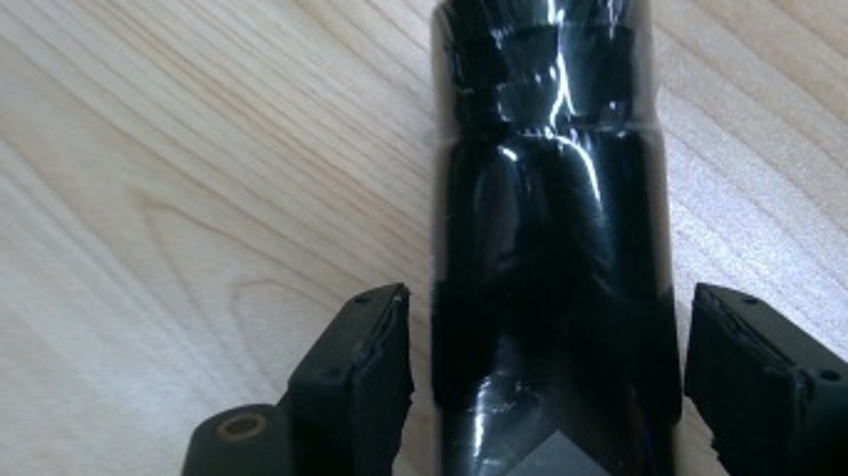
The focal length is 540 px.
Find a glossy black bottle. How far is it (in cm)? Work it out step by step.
Pixel: (546, 244)
Edge pixels: (432, 295), (670, 290)
Size in the image = sqrt((670 - 432)**2 + (295 - 290)**2) = 238 px
Physical size ~ 3.6 cm
Depth = focal length * physical size / size in the image = 540 * 3.6 / 238 = 8.2 cm
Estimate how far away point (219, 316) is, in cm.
12.1
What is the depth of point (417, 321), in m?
0.119
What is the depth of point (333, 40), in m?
0.118
